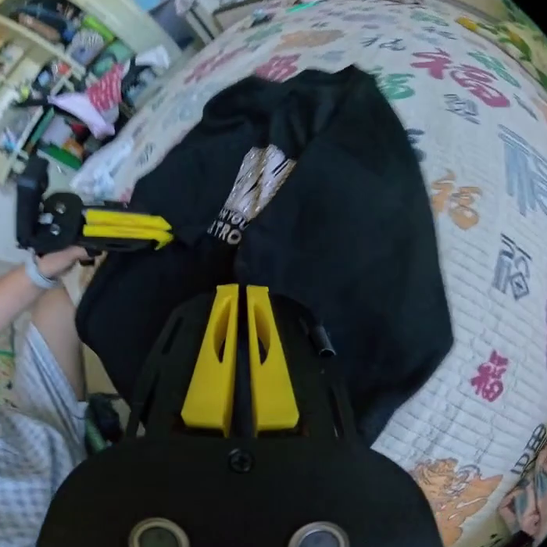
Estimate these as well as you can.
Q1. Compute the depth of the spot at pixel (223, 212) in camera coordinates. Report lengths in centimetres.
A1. Depth: 27.3 centimetres.

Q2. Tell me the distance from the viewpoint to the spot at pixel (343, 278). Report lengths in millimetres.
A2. It's 195 millimetres away.

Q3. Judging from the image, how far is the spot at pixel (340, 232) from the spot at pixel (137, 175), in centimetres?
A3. Just about 44.9 centimetres.

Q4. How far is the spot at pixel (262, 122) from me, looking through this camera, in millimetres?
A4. Roughly 273 millimetres from the viewpoint.

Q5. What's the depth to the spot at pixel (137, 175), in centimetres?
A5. The depth is 40.0 centimetres.

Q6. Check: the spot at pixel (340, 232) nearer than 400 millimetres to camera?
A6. yes

